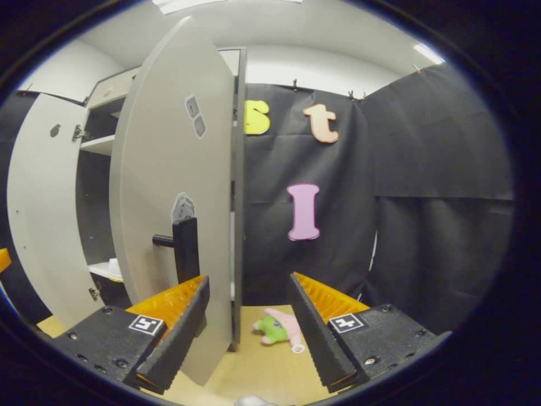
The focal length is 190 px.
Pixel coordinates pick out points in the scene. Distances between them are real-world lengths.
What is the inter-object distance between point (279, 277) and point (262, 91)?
123.0 centimetres

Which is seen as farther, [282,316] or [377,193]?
[377,193]

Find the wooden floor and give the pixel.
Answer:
(253,366)

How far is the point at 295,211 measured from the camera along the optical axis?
91.1cm

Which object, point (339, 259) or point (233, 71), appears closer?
point (233, 71)

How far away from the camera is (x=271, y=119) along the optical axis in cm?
91.0

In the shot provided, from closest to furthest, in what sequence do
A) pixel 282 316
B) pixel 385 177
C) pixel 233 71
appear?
1. pixel 233 71
2. pixel 282 316
3. pixel 385 177

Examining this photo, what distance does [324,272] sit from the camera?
0.927 metres

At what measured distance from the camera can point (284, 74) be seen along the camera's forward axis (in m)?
0.895

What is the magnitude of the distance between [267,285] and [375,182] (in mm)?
894

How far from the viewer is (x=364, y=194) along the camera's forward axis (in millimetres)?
918

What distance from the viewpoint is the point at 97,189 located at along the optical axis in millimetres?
397

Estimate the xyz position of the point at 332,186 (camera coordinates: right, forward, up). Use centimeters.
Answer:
(33.4, 91.6, 10.0)

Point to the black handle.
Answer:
[185, 248]

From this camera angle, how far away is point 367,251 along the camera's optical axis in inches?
36.66

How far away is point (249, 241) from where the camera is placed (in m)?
0.897

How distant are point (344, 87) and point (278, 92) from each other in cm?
50.0

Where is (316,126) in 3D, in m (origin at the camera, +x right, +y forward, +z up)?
(0.274, 0.912, 0.488)

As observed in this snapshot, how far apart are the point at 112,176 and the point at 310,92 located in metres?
1.185
